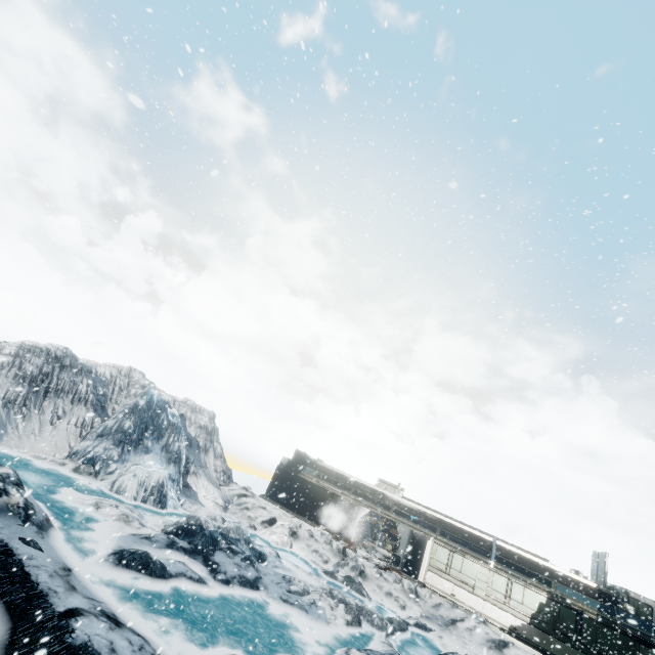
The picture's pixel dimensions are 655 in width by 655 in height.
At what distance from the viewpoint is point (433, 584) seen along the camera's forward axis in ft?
72.7

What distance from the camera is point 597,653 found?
18.2 m

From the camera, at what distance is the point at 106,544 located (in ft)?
36.0

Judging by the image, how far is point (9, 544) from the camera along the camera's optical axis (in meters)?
8.30

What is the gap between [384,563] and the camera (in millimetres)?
23047

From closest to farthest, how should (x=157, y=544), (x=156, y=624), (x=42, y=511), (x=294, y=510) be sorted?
(x=156, y=624), (x=42, y=511), (x=157, y=544), (x=294, y=510)

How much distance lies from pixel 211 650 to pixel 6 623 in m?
4.63

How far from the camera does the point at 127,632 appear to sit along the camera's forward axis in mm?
7066

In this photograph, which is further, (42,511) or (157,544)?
(157,544)

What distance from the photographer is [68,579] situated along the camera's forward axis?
8062mm

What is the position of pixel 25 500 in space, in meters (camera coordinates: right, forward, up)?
(-9.45, 10.23, -5.42)

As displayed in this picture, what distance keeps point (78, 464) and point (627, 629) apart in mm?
30918

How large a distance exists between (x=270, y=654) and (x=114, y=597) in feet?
15.5

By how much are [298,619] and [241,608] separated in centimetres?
223

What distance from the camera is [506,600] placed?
20562 mm

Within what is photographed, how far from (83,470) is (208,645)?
12.3m

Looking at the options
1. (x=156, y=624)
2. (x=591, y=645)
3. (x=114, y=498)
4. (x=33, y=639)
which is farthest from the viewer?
(x=591, y=645)

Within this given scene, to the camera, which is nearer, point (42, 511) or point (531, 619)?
point (42, 511)

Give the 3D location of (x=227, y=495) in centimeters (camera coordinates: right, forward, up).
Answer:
(-766, 2516, -1293)

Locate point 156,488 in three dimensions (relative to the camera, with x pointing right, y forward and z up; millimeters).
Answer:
(-9013, 17219, -8475)

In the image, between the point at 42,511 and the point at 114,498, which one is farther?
the point at 114,498

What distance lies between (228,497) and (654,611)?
27525mm

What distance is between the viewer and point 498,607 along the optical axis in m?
20.5
